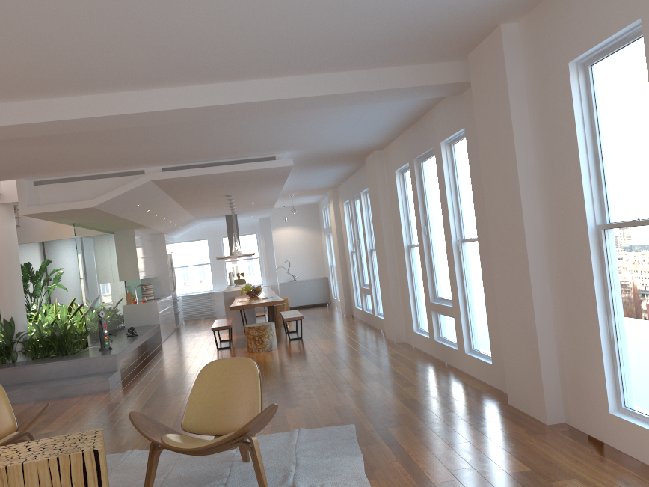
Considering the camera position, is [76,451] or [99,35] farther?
[99,35]

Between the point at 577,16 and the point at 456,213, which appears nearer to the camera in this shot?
the point at 577,16

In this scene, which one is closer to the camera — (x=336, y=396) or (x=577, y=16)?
(x=577, y=16)

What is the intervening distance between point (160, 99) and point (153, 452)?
2715 millimetres

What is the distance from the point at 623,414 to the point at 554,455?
1.55ft

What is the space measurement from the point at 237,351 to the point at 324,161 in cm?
324

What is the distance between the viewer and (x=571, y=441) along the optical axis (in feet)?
13.8

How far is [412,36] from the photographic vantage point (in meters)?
4.67

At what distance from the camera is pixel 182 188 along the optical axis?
371 inches

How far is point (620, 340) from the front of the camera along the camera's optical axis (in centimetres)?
395

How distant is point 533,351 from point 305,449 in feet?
5.75

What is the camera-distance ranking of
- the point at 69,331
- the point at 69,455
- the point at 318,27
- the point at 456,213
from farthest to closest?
the point at 69,331
the point at 456,213
the point at 318,27
the point at 69,455

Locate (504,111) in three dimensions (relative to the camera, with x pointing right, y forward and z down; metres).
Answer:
(1.28, 4.76, -0.93)

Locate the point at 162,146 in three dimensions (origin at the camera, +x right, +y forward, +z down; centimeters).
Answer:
(-174, 712, -104)

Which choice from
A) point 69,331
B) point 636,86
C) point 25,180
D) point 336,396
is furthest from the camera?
point 69,331

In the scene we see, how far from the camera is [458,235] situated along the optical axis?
21.9ft

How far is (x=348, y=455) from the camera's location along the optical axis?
4421mm

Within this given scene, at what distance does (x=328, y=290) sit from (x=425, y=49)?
1276 centimetres

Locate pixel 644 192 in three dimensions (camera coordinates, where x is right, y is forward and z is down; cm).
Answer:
(173, 363, -27)

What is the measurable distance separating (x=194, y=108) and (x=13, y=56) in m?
1.48

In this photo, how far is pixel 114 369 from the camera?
8612 mm

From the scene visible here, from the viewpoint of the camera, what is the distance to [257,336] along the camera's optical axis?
9.89 meters

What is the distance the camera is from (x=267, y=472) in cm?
424
